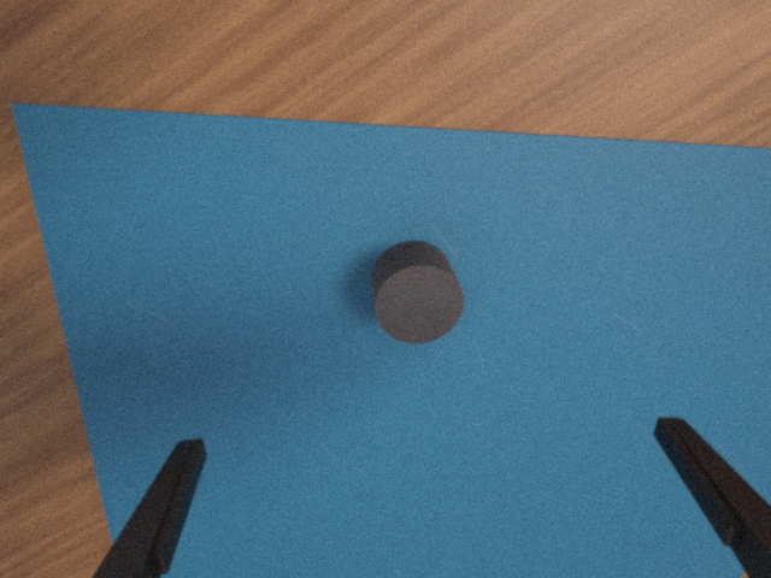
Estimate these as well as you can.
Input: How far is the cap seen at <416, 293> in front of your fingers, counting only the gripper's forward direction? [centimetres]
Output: 5.3 centimetres.
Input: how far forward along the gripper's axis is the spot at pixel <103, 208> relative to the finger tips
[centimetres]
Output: That'd be 6.7 centimetres.
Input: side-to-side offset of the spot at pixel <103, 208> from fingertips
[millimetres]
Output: Roughly 87 millimetres to the left for the spot at pixel <103, 208>.
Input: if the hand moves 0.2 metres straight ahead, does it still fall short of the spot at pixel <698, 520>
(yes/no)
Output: No.
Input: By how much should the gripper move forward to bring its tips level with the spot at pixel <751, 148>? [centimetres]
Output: 7.7 centimetres more.
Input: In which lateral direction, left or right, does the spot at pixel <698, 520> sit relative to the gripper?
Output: Right!
